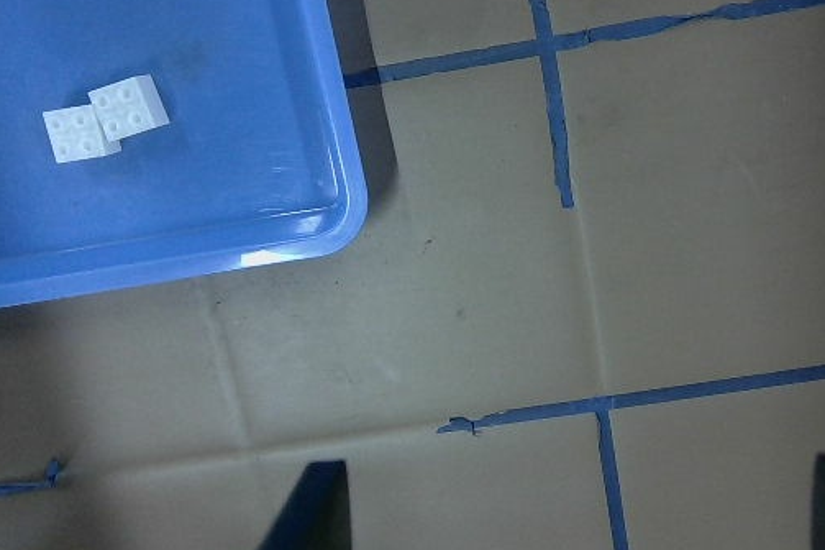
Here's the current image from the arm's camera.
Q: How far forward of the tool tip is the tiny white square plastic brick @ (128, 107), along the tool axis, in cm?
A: about 30.6 cm
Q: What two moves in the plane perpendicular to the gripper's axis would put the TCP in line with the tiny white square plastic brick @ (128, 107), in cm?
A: 24.9 cm left, 8.5 cm up
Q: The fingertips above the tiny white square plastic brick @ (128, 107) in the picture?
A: no
